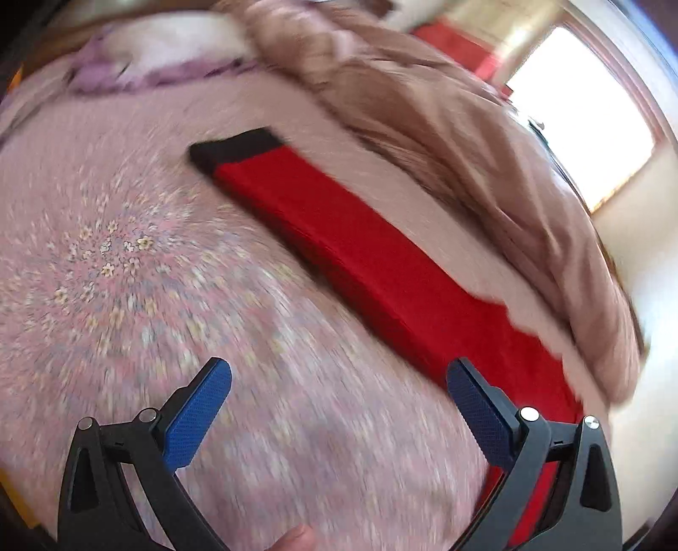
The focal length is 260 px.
Tell me the distance from the viewpoint to the pink floral sheet at <127, 262>. A rough figure will do. -> 0.10 m
What's the camera depth reading for the black cuff at <231, 148>? A rough figure will do. -> 0.17 m
What's the 3D distance the pink floral sheet at <127, 262> to the black cuff at <231, 148>? A rough figure will do. -> 0.12 m
Which is nearer in depth, the spot at <544, 168> or the spot at <490, 445>? -> the spot at <490, 445>
Which sits closer to the camera, the spot at <252, 201> or the spot at <176, 216>, in this frame? -> the spot at <176, 216>
Find the depth of the spot at <395, 100>. A rough figure will do. -> 0.31 m
